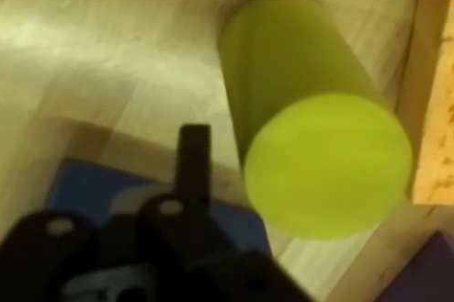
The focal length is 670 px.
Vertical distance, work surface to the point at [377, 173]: 0.07 meters.
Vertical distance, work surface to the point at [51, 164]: 0.00 meters.
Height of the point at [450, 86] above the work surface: 0.02 meters.
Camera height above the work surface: 0.20 meters.
